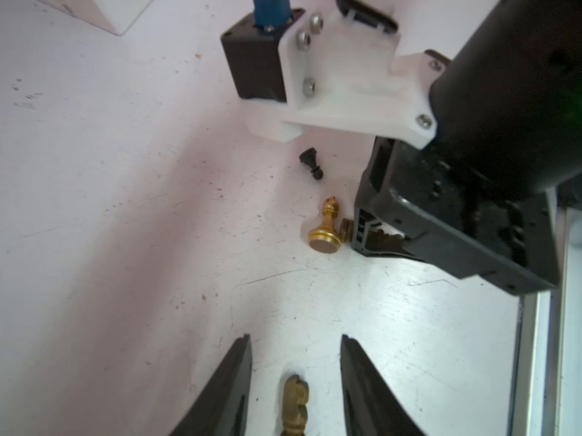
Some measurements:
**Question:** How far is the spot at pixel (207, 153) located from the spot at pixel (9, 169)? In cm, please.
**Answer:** Around 17.3 cm.

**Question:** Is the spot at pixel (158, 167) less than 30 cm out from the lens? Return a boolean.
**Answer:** True

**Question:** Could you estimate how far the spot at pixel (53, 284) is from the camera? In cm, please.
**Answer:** Around 18.7 cm.

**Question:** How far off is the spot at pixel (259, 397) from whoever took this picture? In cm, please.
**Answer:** Around 16.5 cm.

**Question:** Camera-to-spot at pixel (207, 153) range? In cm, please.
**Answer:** Around 21.4 cm.

